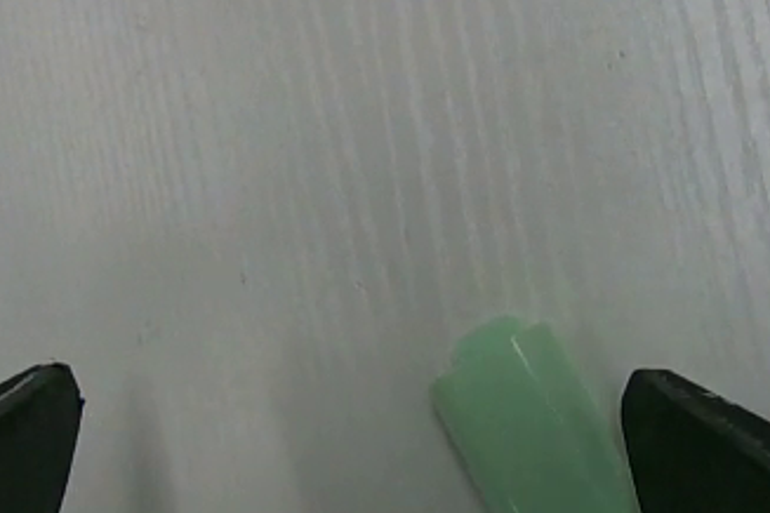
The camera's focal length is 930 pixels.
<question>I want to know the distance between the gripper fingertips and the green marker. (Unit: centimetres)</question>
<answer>3.7 centimetres in a straight line.</answer>
